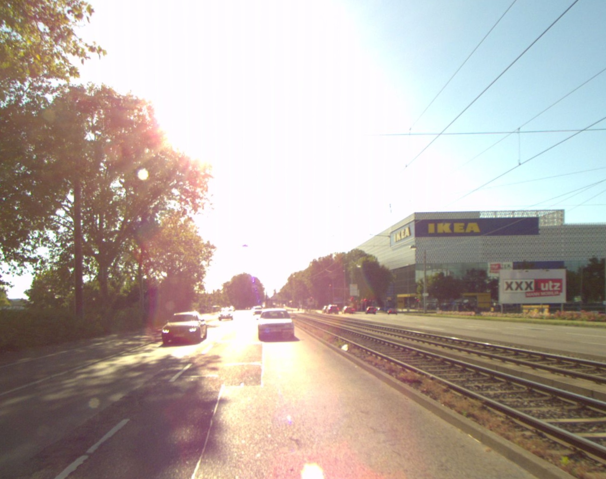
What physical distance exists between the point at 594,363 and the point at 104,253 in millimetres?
28451

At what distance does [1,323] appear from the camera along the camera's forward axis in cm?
1453

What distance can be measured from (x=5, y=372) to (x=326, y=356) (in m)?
9.25

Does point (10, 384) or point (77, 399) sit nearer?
point (77, 399)

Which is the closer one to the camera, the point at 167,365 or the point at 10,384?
the point at 10,384

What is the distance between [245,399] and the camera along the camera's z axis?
723 cm

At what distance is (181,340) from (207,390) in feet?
37.7

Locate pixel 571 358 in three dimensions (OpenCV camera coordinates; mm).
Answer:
(7845, 3570, 13027)

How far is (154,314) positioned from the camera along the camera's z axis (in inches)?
1477

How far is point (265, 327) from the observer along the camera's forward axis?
2066cm

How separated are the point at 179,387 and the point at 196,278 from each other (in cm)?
5922

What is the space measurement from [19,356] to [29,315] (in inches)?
131

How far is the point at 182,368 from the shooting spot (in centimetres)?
1117

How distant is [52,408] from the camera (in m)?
6.87

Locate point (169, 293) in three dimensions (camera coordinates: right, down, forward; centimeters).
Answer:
(-1657, 661, 5021)

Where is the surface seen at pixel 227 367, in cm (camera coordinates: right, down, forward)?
(-213, 351, 1119)

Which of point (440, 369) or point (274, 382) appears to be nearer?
point (274, 382)

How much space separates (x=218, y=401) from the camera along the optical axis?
7026mm

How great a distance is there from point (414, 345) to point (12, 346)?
15.1 m

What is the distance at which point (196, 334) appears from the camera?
19.0m

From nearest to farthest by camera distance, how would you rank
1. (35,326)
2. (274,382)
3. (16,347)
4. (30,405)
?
(30,405), (274,382), (16,347), (35,326)

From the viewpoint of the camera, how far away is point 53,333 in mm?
17847

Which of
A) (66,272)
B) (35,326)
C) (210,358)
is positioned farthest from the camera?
(66,272)
